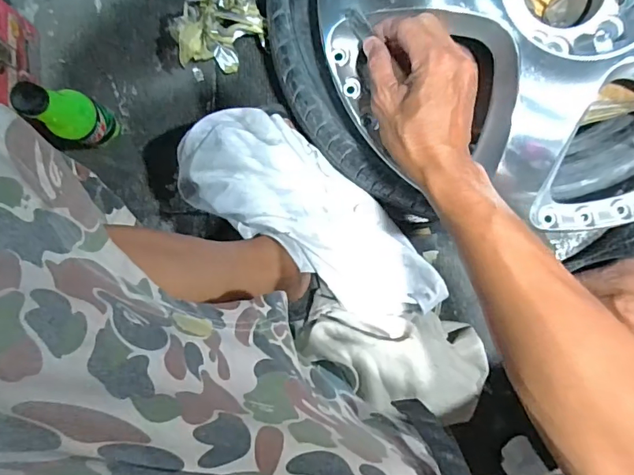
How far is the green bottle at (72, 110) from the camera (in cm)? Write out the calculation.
Edges: (17, 82), (108, 141)
Actual size ~ 12.5 cm
Size in pixels = sqrt((108 - 17)**2 + (141 - 82)**2) = 108 px
Focal length ~ 460 px
Distance = focal length * actual size / size in pixels = 460 * 12.5 / 108 = 53.2 cm
